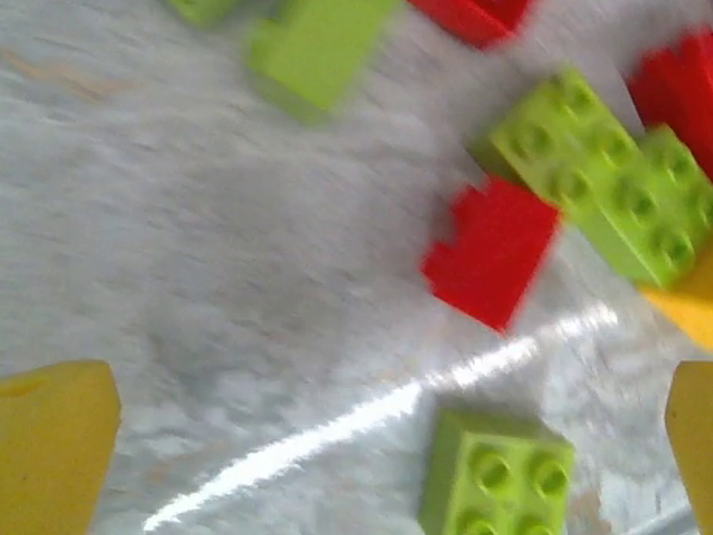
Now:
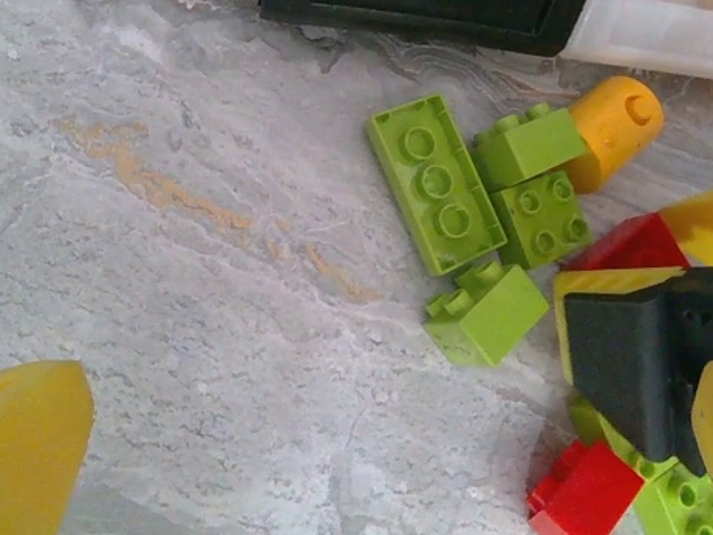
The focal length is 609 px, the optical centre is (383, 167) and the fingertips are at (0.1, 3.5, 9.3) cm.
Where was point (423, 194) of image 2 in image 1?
out of view
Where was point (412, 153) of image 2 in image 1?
out of view
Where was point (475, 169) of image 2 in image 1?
out of view
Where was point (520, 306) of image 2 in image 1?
[346, 29]
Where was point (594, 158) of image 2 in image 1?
out of view
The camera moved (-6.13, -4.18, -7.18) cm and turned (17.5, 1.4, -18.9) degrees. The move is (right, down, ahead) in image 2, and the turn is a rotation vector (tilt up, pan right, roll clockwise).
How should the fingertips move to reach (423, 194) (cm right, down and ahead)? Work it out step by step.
Match in image 1: out of view, so can't triangulate
Depth ≈ 22.8 cm
Right of the camera = (x − centre x) × depth / focal length = (423 − 383) × 22.8 / 609 = 1.5 cm
Down from the camera = (y − centre y) × depth / focal length = (194 − 167) × 22.8 / 609 = 1.0 cm
From the fingertips = (right, down, depth) − fingertips = (1.5, 1.0, 22.8) − (0.1, 3.5, 9.3) = (1.4, -2.5, 13.5) cm
Would closing now pinch that exact spot? no
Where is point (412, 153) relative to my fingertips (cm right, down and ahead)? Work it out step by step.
Match in image 1: out of view, so can't triangulate
Depth ≈ 22.8 cm
Right of the camera = (x − centre x) × depth / focal length = (412 − 383) × 22.8 / 609 = 1.1 cm
Down from the camera = (y − centre y) × depth / focal length = (153 − 167) × 22.8 / 609 = -0.5 cm
From the fingertips = (right, down, depth) − fingertips = (1.1, -0.5, 22.8) − (0.1, 3.5, 9.3) = (1.0, -4.0, 13.5) cm
Would closing now pinch that exact spot? no
